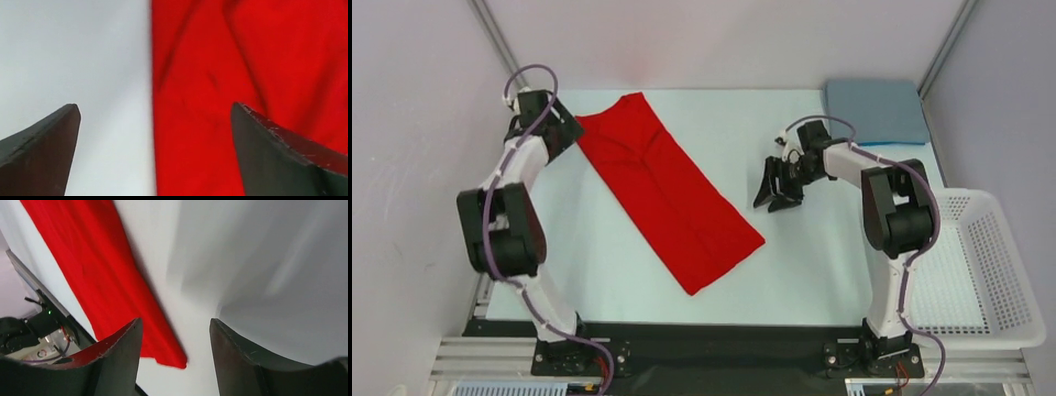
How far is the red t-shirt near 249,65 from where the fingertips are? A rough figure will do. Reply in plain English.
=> That's about 153 mm.
